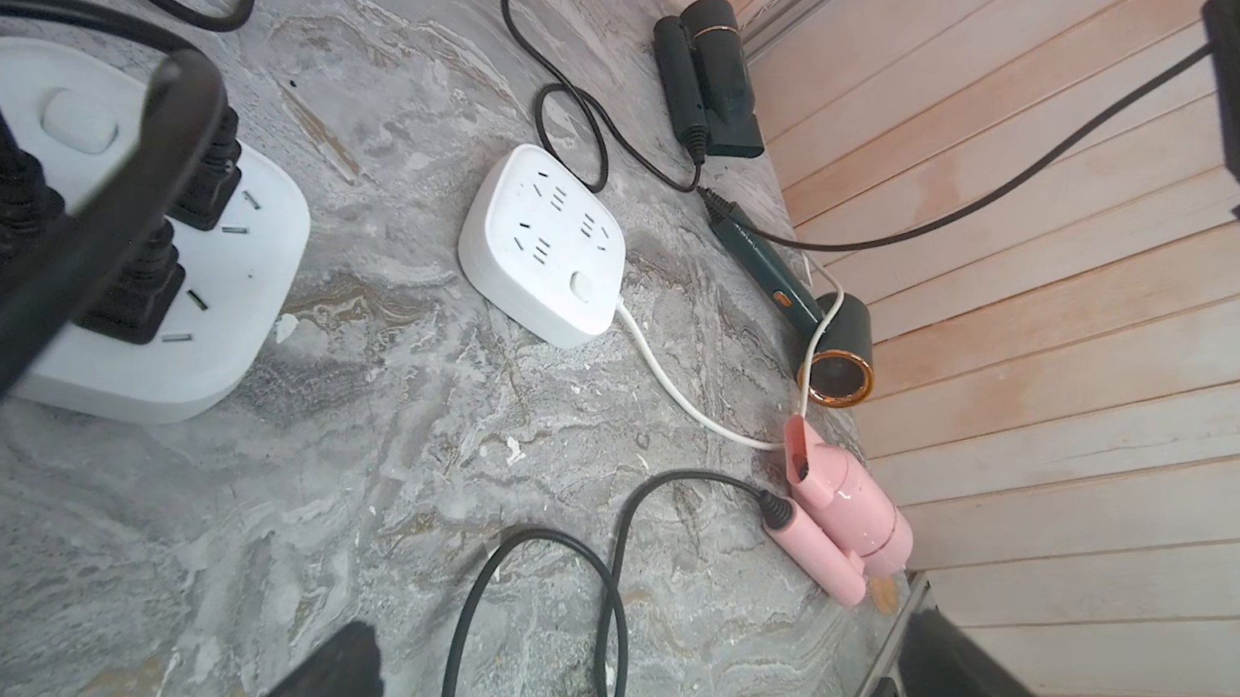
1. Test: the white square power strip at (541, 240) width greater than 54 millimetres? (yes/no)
yes
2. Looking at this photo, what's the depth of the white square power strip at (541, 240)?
Looks like 300 millimetres.
